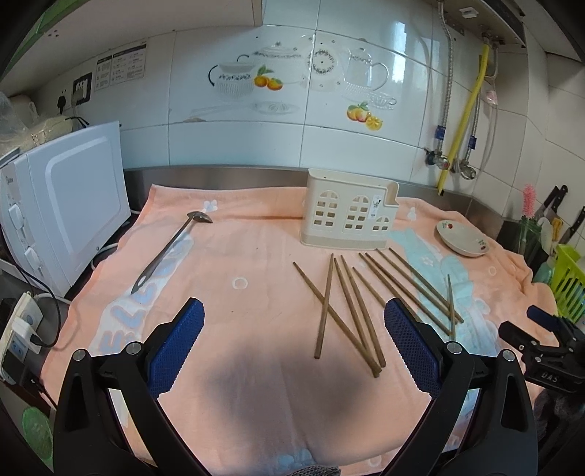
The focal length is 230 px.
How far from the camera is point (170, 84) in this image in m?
0.376

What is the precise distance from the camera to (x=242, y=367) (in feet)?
0.729

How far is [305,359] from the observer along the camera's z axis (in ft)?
0.792

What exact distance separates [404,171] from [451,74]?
0.338m

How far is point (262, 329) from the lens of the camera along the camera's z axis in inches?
10.75

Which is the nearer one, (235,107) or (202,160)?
(235,107)

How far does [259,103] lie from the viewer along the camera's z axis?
44.1 cm

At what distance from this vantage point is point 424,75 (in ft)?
1.378

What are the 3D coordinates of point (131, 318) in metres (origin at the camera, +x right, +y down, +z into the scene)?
(-0.231, 0.115, 0.241)

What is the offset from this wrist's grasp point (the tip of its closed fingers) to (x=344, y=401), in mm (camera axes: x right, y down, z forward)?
(55, 146, 65)

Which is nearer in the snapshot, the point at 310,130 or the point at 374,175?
the point at 310,130

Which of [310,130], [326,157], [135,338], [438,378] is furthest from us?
[326,157]

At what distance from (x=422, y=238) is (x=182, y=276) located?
1.891ft

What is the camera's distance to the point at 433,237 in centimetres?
55.3

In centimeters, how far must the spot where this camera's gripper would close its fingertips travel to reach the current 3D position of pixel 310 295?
21.6

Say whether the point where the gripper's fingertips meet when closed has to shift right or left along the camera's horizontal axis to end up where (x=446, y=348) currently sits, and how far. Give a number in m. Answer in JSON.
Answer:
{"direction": "right", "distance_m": 0.058}

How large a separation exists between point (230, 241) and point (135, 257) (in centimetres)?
19.1

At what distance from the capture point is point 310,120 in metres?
0.479

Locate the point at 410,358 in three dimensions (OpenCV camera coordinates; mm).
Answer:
(50, 53, 78)

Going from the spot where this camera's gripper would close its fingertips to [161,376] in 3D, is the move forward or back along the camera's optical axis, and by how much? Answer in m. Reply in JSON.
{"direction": "back", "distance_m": 0.071}

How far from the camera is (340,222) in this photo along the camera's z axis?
0.428 m

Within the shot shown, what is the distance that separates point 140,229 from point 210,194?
0.624 feet

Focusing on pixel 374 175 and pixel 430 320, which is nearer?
pixel 430 320

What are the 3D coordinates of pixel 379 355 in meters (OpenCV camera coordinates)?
(0.109, 0.154, 0.248)

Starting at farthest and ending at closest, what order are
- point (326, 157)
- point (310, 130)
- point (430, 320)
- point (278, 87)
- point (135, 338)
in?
point (326, 157), point (310, 130), point (278, 87), point (430, 320), point (135, 338)

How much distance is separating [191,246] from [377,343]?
0.354 m

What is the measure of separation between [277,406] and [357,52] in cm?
67.1
